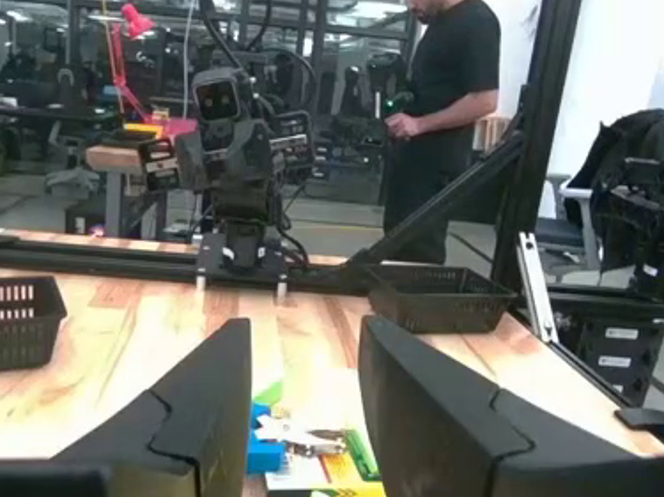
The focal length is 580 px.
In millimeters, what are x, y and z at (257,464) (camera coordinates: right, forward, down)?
(-51, 389, 147)

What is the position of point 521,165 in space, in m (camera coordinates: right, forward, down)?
(0.241, 0.774, -0.108)

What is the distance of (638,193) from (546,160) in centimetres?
19.4

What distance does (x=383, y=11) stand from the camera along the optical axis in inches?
180.10

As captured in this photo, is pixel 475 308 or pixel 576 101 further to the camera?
pixel 576 101

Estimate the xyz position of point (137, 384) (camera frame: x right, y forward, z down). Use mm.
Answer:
(-171, 486, 119)

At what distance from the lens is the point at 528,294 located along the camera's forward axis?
2.523 feet

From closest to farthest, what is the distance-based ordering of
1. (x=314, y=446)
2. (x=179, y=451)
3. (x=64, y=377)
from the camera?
(x=179, y=451)
(x=314, y=446)
(x=64, y=377)

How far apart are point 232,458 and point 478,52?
210.8cm

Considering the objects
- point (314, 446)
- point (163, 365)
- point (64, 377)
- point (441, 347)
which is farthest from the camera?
point (441, 347)

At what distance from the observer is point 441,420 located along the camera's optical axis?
0.238 feet

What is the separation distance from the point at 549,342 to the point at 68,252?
2.090 feet

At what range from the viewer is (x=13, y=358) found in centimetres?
46.8

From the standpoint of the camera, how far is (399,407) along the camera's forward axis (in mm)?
86

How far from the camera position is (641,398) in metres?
0.886

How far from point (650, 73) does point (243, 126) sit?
3897 millimetres

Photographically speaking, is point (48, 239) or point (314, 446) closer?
point (314, 446)

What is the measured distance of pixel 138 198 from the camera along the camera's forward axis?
262.9 cm

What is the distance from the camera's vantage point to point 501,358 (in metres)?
0.655

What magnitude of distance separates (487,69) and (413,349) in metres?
2.091

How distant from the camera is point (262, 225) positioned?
0.757 metres

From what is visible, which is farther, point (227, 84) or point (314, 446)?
point (227, 84)

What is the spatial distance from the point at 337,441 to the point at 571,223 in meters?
2.906
